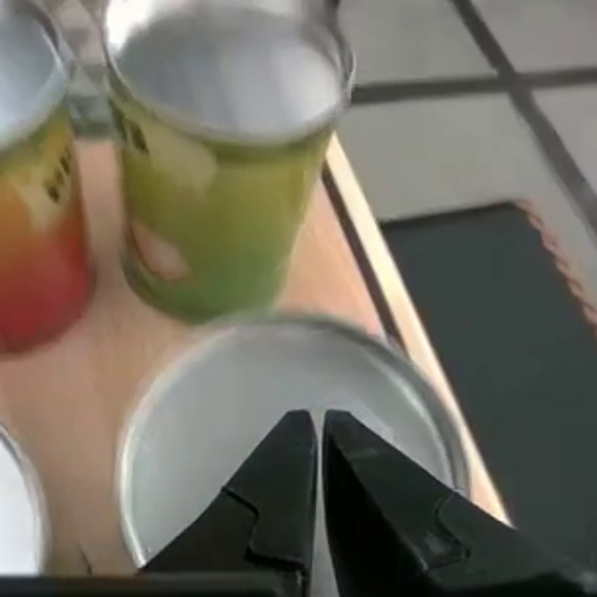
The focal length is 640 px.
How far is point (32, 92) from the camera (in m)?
0.152
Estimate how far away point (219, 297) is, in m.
0.220
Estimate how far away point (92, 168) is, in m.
0.266
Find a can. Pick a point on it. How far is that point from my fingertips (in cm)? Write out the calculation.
Where the fingertips would meet: pixel (332, 451), depth ~ 10.9 cm
Can: pixel (231, 67), depth ~ 16.4 cm
Forward = object depth - fingertip depth = 16.4 - 10.9 = 5.5 cm
Right of the fingertips ~ -2.1 cm
Down from the fingertips ~ -8.9 cm
Total distance = sqrt(forward**2 + right**2 + down**2) = sqrt(5.5**2 + (-2.1)**2 + (-8.9)**2) = 10.7 cm
